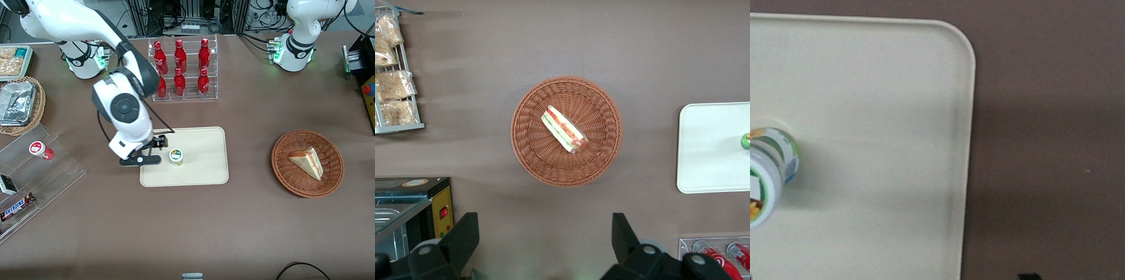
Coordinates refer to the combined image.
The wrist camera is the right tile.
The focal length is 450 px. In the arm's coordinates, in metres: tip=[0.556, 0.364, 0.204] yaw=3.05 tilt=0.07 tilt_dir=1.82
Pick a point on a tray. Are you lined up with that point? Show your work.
Tray: pixel (863, 100)
Where the gripper would land: (897, 137)
Error right in the picture ≈ -0.027 m
Error up in the picture ≈ 0.032 m
Picture right, in the arm's axes = (cos(yaw), sin(yaw)) = (cos(3.05), sin(3.05)) = (-0.996, 0.091)
Picture up, in the arm's axes = (-sin(yaw), cos(yaw)) = (-0.091, -0.996)
Move = error right × picture right + error up × picture up = -0.027 × (-0.996, 0.091) + 0.032 × (-0.091, -0.996) = (0.024, -0.034) m
New position = tip + move = (0.556, 0.364) + (0.024, -0.034) = (0.580, 0.330) m
Distance to move = √(0.024² + (-0.034)²) = 0.042 m
Lined up (within 0.02 m)? 0.042 ≥ 0.02, so no
